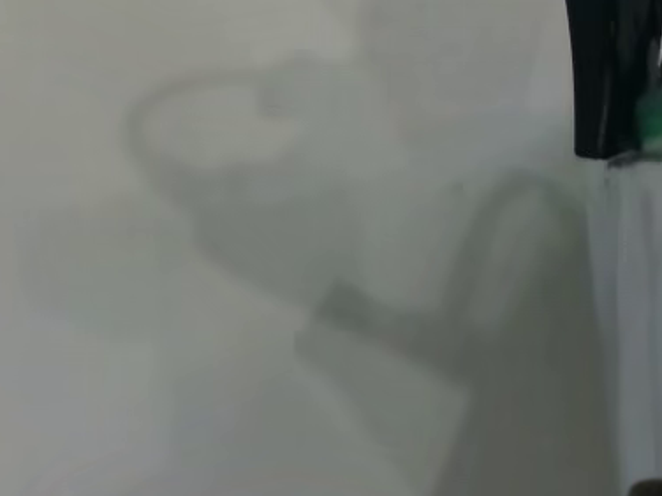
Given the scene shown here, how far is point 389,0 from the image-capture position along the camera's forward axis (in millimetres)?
355

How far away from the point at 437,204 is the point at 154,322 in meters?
0.087

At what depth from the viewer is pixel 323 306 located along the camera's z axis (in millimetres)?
287

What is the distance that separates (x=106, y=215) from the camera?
0.303 meters

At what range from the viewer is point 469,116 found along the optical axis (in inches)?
12.88

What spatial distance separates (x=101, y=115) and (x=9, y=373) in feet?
0.292

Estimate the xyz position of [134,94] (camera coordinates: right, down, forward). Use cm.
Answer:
(-5.9, -4.7, 33.0)

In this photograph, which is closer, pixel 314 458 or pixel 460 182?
pixel 314 458

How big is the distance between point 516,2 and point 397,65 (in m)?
0.048

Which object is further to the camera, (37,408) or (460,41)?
(460,41)

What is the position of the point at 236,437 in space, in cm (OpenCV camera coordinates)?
(-2.3, 4.7, 26.4)

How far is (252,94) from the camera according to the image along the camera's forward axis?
1.085ft

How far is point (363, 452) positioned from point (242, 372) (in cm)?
3.8

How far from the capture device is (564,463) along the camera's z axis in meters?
0.262

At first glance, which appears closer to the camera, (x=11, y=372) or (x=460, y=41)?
(x=11, y=372)

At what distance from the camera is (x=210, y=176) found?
12.27 inches

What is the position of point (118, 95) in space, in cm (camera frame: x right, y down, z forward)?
(-6.4, -4.6, 32.9)

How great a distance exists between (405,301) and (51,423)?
9.7cm

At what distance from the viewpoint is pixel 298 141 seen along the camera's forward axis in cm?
32.0

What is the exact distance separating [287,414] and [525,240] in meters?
0.085

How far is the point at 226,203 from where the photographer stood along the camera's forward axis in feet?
1.005
